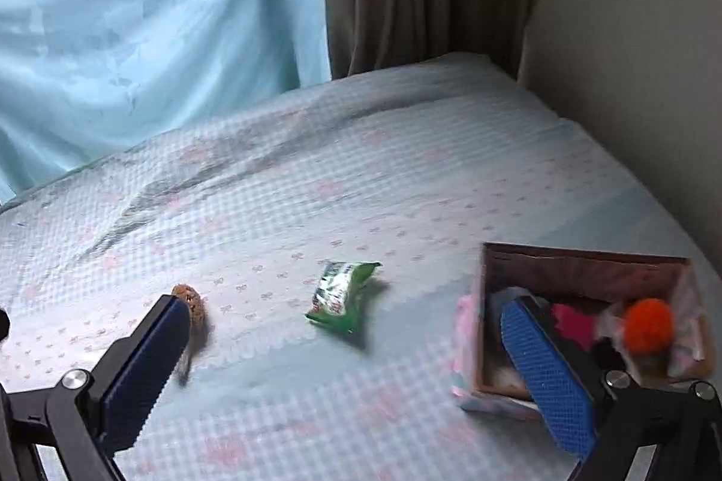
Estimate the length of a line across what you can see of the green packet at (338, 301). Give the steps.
Actual span: about 8.6 cm
Endpoints: (329, 329), (351, 263)
Apparent span = sqrt((351 - 329)^2 + (329 - 263)^2) = 70 px
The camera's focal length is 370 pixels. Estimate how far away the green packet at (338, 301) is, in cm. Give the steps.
Distance = focal length * actual span / apparent span = 370 * 8.6 / 70 = 45.5 cm
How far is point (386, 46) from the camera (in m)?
0.829
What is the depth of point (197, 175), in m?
0.638
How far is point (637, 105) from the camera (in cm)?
60.2
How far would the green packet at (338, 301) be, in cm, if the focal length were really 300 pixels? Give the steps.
Distance = focal length * actual span / apparent span = 300 * 8.6 / 70 = 36.9 cm
